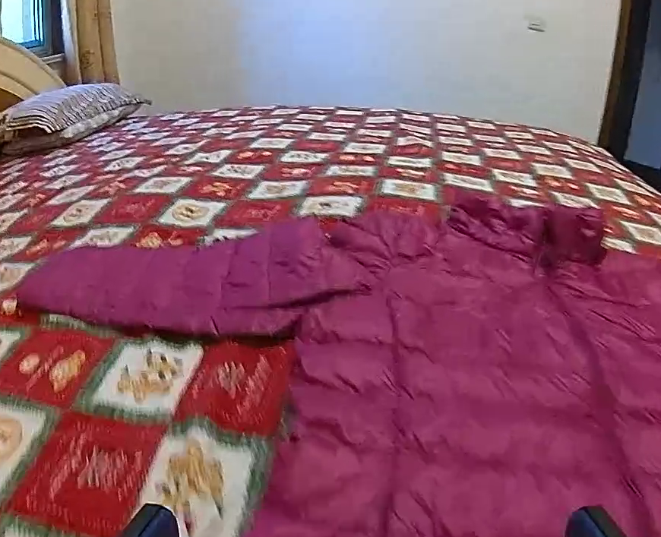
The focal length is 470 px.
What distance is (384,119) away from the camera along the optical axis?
3.799 feet

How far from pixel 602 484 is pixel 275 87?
2059mm

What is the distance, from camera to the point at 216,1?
179.3 cm

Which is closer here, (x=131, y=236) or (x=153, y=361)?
(x=153, y=361)

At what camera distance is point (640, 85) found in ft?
9.022

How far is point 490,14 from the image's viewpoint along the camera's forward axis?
1762 mm

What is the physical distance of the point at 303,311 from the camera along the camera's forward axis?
1.153 feet

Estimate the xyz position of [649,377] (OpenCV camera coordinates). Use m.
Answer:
(0.229, 0.067, 0.271)

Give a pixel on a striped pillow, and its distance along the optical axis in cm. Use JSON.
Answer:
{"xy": [61, 112], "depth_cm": 108.5}

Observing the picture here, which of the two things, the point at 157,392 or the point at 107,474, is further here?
the point at 157,392

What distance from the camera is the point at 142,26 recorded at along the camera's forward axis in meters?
1.830

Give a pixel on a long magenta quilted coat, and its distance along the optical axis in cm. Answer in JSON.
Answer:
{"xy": [501, 427], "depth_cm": 23.3}

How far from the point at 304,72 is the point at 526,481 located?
6.649ft

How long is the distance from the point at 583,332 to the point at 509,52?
1.934 meters

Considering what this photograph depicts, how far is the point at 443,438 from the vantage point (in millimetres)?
226

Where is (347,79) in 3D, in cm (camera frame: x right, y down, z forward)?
(6.1, -85.1, 196.4)

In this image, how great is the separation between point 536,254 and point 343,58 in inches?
69.11

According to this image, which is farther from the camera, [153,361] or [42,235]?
[42,235]

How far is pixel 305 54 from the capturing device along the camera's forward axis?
1.916 m
